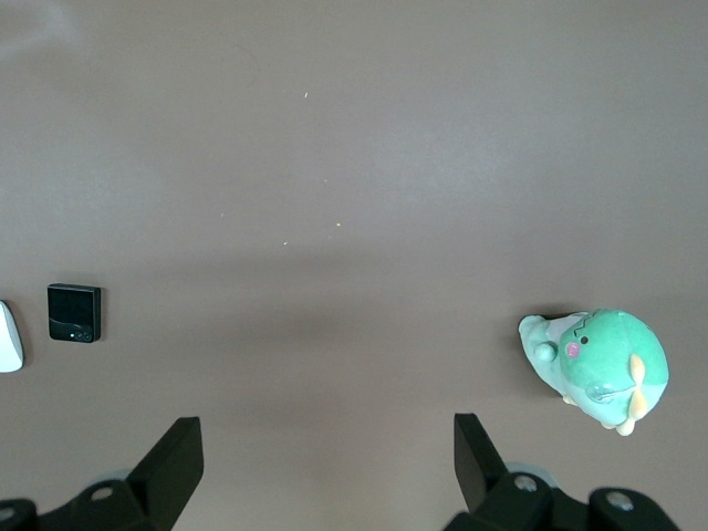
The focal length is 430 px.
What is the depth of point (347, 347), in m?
0.627
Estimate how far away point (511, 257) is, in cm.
59.4
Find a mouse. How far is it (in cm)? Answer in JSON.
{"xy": [7, 337], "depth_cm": 63.9}
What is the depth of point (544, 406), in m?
0.624
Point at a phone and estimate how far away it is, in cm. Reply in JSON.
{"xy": [73, 313], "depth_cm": 62.3}
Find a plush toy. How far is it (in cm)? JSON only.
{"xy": [605, 363], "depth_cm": 43.7}
